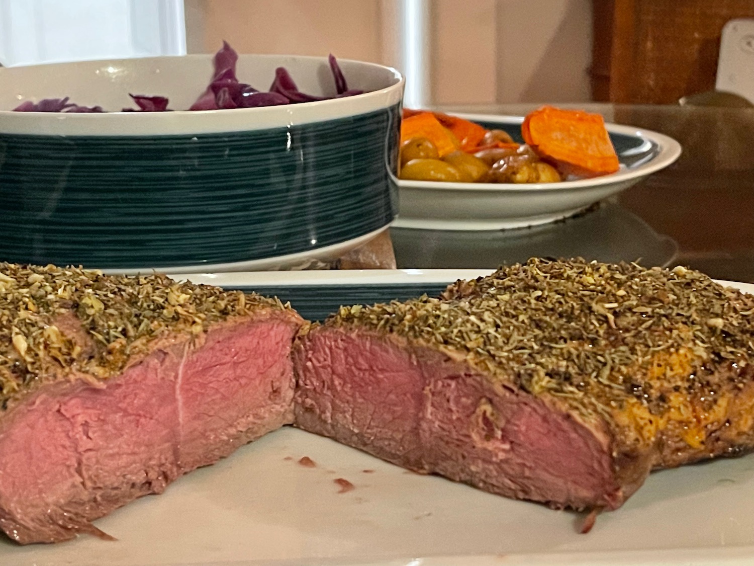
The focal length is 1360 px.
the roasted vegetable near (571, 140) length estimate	6cm
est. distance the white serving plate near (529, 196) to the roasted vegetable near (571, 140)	8cm
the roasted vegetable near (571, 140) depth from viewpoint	84cm
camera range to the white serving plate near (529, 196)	78cm
